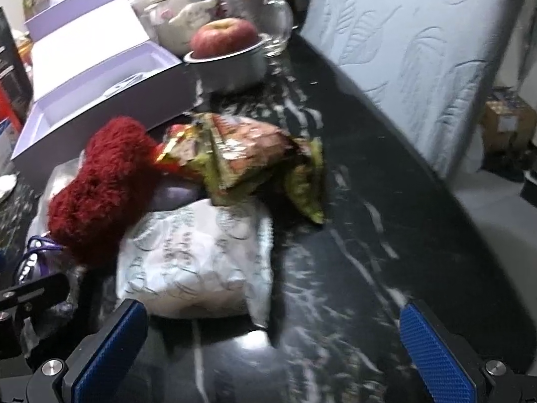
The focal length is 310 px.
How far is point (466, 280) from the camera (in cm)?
14.9
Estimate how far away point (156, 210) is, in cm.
19.2
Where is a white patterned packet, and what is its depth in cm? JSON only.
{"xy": [200, 263], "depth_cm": 13.9}
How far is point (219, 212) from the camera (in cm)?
16.5
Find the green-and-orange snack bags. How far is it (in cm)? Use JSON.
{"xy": [250, 159], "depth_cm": 16.9}
